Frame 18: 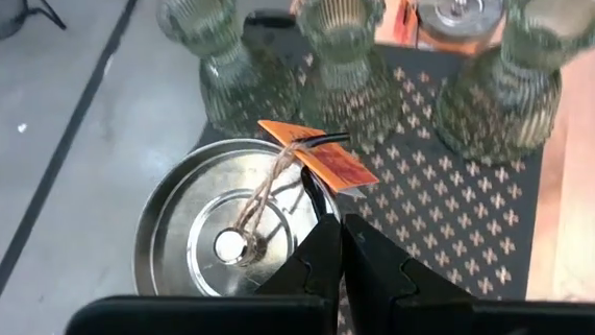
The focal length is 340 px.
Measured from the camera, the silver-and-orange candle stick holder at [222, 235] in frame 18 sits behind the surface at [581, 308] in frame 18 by 8.3 centimeters.
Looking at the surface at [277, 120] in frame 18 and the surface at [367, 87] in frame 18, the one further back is the surface at [277, 120] in frame 18.
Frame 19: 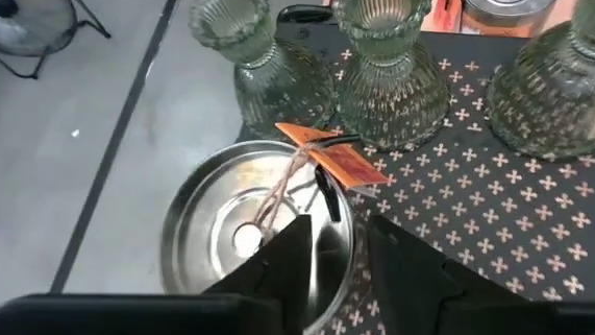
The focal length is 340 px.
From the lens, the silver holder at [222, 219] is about 12.5 centimeters away.
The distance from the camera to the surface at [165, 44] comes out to 167.7 centimeters.
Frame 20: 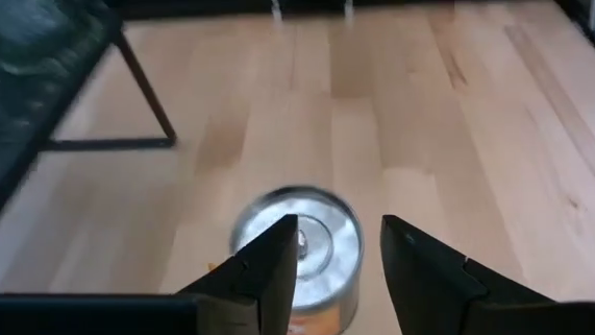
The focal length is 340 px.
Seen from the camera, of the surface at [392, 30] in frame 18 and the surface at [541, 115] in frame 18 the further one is the surface at [392, 30] in frame 18.
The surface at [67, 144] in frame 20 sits 38.2 centimeters from the camera.
